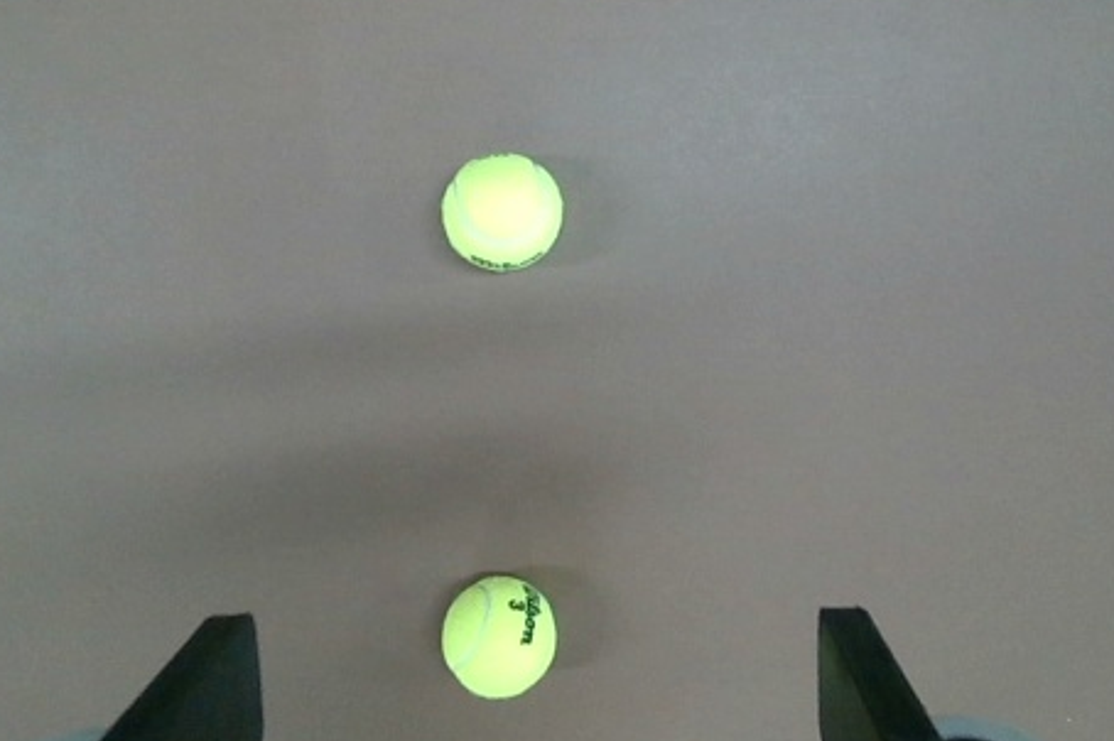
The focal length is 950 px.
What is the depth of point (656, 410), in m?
0.587
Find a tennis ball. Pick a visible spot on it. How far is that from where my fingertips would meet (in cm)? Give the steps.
Where the fingertips would meet: pixel (539, 626), depth: about 16.4 cm
Tennis ball: pixel (501, 634), depth: about 53.8 cm
Ahead = object depth - fingertip depth = 53.8 - 16.4 = 37.4 cm
Right of the fingertips: about -4.6 cm
Down from the fingertips: about 14.1 cm
Total distance = sqrt(ahead^2 + right^2 + down^2) = sqrt(37.4^2 + (-4.6)^2 + 14.1^2) = 40.2 cm
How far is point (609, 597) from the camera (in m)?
0.597
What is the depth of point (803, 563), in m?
0.596
